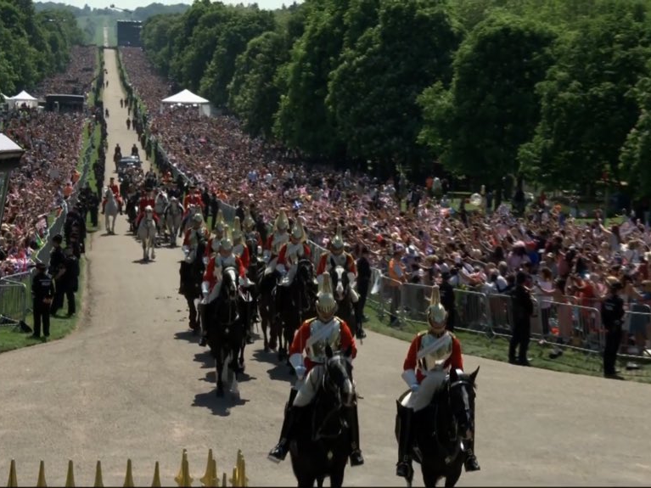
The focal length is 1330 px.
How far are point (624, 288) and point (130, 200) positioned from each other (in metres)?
32.2

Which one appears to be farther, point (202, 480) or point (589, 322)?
point (589, 322)

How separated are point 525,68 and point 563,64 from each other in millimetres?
5285

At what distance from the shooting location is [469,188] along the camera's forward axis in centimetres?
6163

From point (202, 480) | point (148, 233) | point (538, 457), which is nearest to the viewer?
point (202, 480)

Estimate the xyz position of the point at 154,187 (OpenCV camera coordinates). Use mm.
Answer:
(-6913, -2305, 54131)

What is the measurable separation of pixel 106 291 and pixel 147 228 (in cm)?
664

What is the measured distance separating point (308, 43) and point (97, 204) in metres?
24.5

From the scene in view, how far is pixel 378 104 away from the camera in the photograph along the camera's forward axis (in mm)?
62066

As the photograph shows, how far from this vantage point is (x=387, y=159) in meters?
62.6

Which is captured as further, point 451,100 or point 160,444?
point 451,100

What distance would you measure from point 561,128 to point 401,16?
726 inches

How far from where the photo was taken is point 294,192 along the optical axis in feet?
151

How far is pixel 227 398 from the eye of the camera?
1987 cm

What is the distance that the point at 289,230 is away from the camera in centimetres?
2886

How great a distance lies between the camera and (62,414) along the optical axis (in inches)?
738

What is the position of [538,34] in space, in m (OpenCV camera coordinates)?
(8.45, -8.32, 52.80)

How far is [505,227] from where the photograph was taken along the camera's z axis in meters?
28.0

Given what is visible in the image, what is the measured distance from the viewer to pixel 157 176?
75.3 m

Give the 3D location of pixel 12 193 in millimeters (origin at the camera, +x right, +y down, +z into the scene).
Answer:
(-9080, -1477, 38784)

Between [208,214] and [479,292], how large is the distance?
27.6m

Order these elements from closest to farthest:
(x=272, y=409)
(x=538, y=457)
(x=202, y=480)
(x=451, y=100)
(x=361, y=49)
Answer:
(x=202, y=480), (x=538, y=457), (x=272, y=409), (x=451, y=100), (x=361, y=49)

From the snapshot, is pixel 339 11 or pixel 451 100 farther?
pixel 339 11
